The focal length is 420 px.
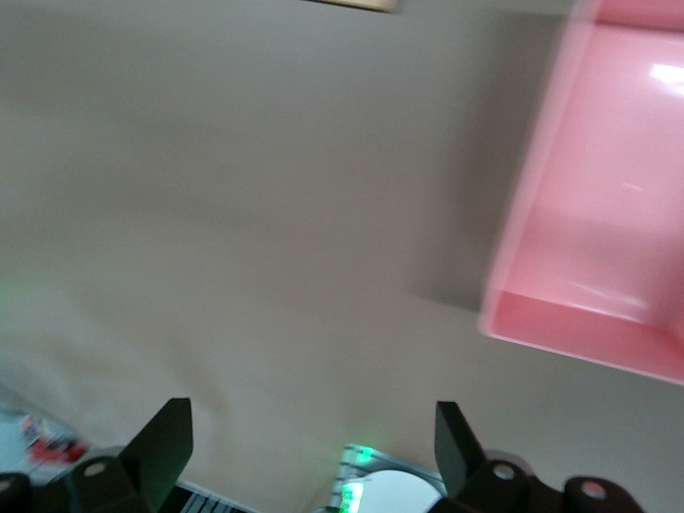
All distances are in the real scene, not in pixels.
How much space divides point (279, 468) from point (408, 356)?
1.155ft

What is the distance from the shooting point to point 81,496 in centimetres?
9.5

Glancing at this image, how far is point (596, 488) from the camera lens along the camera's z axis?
9.4 centimetres

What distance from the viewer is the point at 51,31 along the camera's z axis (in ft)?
1.799

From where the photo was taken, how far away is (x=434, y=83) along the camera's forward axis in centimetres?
45.1

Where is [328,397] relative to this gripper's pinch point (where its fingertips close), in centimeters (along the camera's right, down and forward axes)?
(-1.4, 15.8, 48.4)

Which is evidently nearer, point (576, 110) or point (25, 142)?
point (576, 110)

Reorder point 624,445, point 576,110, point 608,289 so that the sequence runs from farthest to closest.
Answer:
point 624,445 → point 608,289 → point 576,110

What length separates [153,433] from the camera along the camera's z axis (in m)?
0.122

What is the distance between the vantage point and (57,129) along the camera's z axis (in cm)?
60.2

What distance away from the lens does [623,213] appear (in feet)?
1.467

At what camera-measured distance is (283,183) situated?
0.539 meters

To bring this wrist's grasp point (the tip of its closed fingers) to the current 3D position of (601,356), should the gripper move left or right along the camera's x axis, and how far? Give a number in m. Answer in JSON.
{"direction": "right", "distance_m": 0.268}

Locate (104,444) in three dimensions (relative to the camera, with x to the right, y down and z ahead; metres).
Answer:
(-0.502, 0.388, 0.855)

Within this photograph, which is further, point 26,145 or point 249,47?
point 26,145

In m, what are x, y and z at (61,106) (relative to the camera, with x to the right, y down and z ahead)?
(-0.405, -0.217, 0.586)

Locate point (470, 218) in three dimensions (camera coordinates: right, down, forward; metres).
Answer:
(0.150, -0.047, 0.493)

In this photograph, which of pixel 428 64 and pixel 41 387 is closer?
pixel 428 64

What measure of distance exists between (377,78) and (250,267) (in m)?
0.308

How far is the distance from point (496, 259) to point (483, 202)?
0.073 metres

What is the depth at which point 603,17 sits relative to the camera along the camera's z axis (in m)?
0.382

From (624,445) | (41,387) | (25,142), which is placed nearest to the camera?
(624,445)

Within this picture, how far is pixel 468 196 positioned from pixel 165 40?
1.380 feet

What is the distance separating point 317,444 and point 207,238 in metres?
0.384

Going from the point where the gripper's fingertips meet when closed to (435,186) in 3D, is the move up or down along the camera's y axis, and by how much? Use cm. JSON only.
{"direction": "up", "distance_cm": 14.5}

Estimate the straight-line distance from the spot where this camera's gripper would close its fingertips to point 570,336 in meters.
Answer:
0.369

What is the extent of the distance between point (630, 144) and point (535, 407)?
0.351 metres
